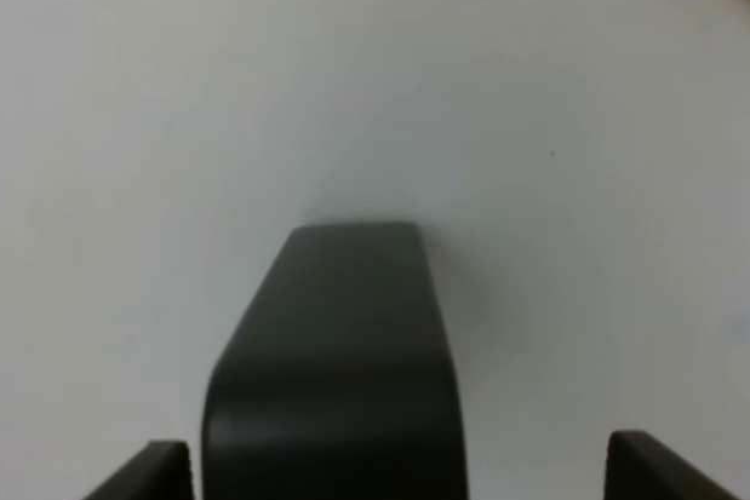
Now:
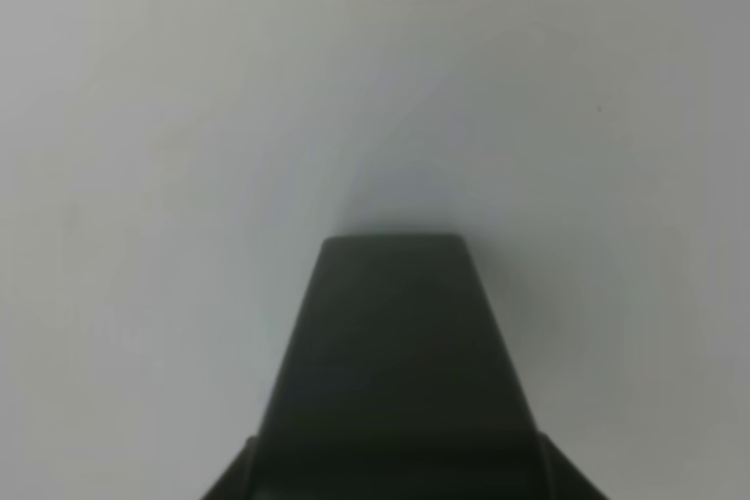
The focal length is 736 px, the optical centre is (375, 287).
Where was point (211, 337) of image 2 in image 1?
[202, 358]
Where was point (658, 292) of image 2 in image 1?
[612, 317]
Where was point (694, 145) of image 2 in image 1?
[638, 184]
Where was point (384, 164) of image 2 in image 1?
[363, 198]
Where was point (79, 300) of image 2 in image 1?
[80, 324]
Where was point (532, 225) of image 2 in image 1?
[497, 256]
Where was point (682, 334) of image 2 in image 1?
[635, 357]
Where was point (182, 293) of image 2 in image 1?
[176, 317]
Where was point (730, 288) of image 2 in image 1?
[676, 314]
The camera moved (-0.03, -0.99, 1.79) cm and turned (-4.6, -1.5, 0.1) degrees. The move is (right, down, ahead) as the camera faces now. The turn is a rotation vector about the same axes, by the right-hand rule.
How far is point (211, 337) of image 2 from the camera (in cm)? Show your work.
Match in image 1: (202, 358)
Lens distortion: small
Corrected for the turn = (202, 358) rotated by (4.6, 1.5, -0.1) degrees = (223, 299)
Shift in y = 299 - 337 = -38 px
Pixels from centre = 299 - 287 = 12 px
Depth = (focal length × move down - pixels from centre × move ahead) / shift = (736 × (-0.99) - 12 × 1.79) / (-38) = (-728.64 - 21.48) / (-38) = -750.12 / (-38) = 19.7 cm
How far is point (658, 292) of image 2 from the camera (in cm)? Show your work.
Match in image 1: (612, 317)
Lens distortion: small
Corrected for the turn = (612, 317) rotated by (4.6, 1.5, -0.1) degrees = (633, 257)
Shift in y = 257 - 292 = -35 px
Pixels from centre = 257 - 287 = -30 px
Depth = (focal length × move down - pixels from centre × move ahead) / shift = (736 × (-0.99) - (-30) × 1.79) / (-35) = (-728.64 - (-53.7)) / (-35) = -674.94 / (-35) = 19.3 cm
